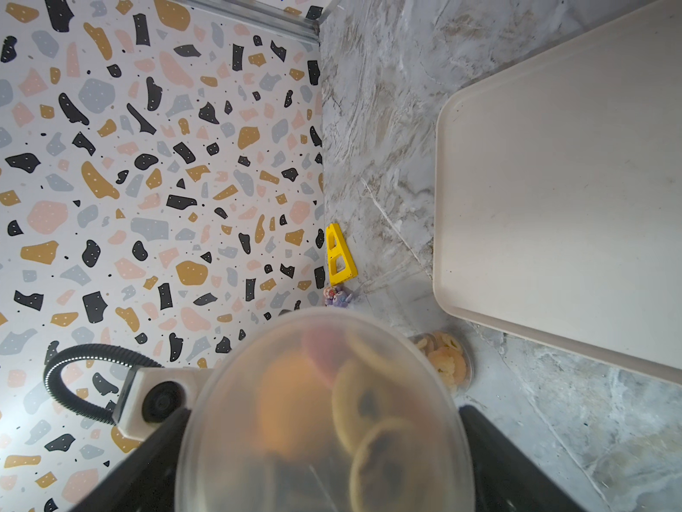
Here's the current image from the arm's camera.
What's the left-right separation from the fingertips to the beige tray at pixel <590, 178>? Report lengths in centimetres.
right by 23.9

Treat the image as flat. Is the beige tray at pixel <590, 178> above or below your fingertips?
above

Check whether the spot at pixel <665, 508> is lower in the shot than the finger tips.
yes

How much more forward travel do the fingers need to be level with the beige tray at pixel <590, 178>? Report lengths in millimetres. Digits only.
204

